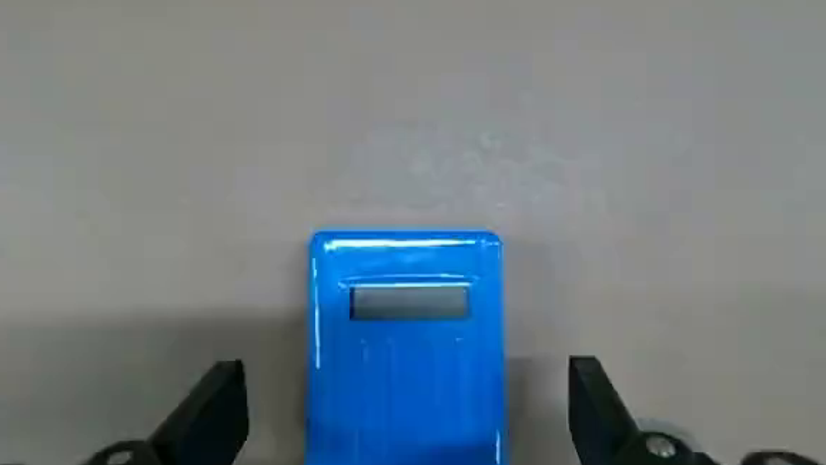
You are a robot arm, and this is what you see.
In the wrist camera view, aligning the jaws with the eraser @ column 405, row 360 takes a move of 1 millimeter to the left and 6 millimeters up.
